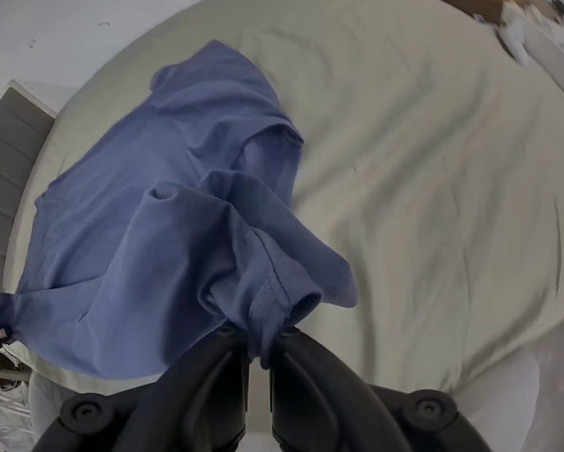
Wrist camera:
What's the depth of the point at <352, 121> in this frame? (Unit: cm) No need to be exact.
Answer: About 20 cm
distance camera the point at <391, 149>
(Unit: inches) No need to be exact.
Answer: About 7 in
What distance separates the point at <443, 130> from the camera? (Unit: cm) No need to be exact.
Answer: About 17 cm
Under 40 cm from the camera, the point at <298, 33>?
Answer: Yes
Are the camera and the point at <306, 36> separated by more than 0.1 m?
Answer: Yes
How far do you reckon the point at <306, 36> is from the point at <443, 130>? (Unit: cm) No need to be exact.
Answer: About 24 cm
